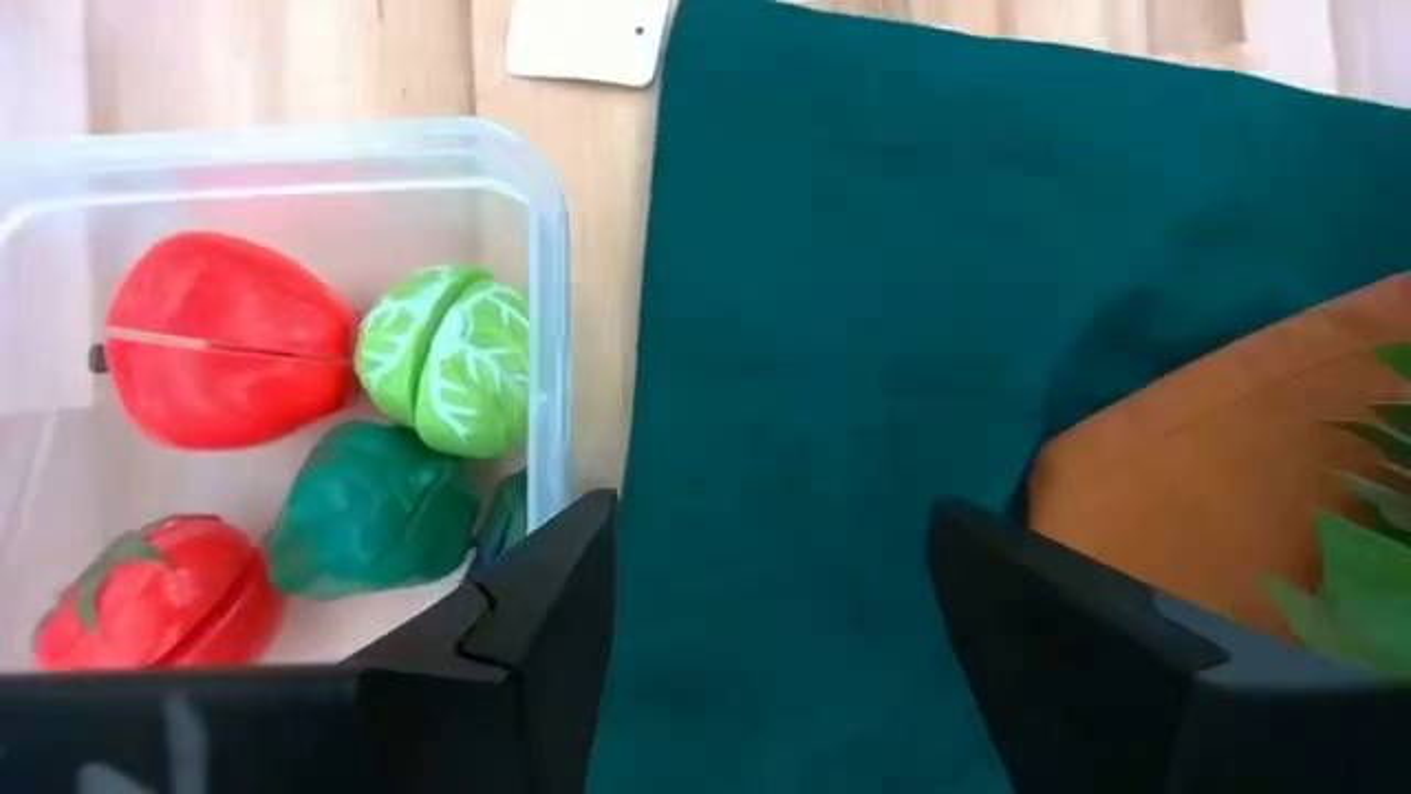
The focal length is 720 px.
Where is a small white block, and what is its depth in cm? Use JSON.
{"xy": [589, 34], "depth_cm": 22.8}
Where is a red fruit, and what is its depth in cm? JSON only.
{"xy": [221, 342], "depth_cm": 18.0}
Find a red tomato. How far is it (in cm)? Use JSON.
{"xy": [133, 594], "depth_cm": 17.6}
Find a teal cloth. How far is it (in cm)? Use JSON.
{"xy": [885, 287], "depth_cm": 20.8}
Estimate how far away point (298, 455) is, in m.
0.229
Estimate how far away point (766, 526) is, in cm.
20.6
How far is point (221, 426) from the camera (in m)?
0.186
